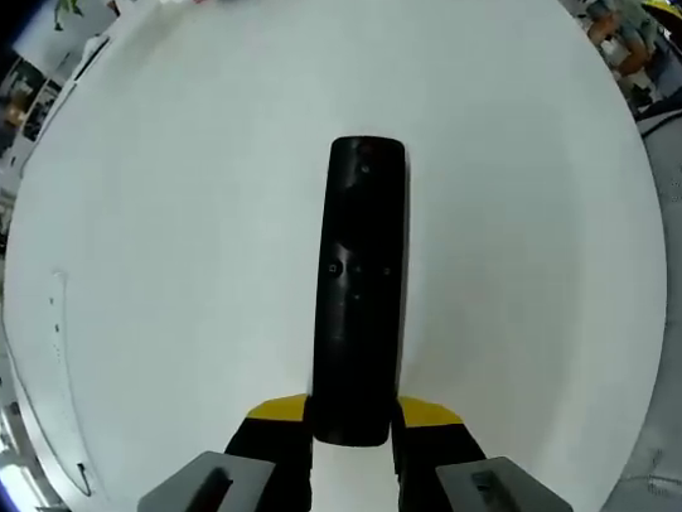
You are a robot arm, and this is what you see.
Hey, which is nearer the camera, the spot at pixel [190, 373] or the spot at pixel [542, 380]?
spot at pixel [542, 380]
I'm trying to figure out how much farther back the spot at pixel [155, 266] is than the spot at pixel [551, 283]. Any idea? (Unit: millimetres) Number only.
28
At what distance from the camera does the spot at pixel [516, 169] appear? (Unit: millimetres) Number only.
125
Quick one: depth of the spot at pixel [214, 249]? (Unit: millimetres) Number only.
138
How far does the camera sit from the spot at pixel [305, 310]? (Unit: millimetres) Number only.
128
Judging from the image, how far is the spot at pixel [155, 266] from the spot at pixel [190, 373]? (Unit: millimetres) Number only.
71
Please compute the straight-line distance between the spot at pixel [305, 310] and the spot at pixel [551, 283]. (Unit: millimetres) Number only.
136
